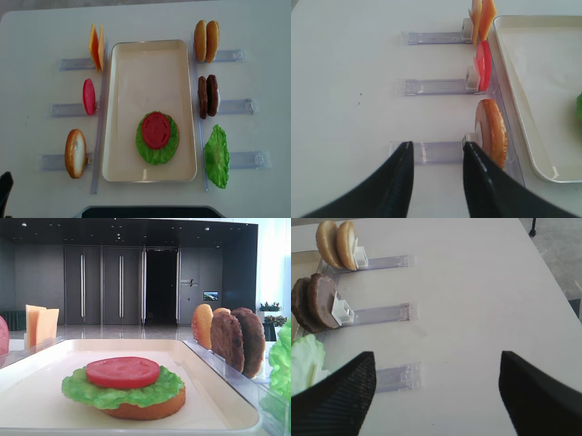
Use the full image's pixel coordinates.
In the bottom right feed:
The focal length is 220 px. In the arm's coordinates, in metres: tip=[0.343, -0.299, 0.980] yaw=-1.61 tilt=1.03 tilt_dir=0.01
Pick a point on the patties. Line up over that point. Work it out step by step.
Patties: at (313, 305)
Spot straight below the gripper: (448, 435)
Offset right in the picture ≈ -0.185 m
Offset up in the picture ≈ 0.156 m
Picture right, in the arm's axes = (cos(yaw), sin(yaw)) = (cos(-1.61), sin(-1.61)) = (-0.039, -0.999)
Picture up, in the arm's axes = (-sin(yaw), cos(yaw)) = (0.999, -0.039)
Move = offset right · picture right + offset up · picture up = -0.185 · (-0.039, -0.999) + 0.156 · (0.999, -0.039) = (0.163, 0.179) m
Target = tip + move = (0.343, -0.299) + (0.163, 0.179) = (0.506, -0.120) m
Length of the move = √(0.163² + 0.179²) = 0.242 m
Lined up to begin with (within 0.02 m)? 0.242 ≥ 0.02, so no
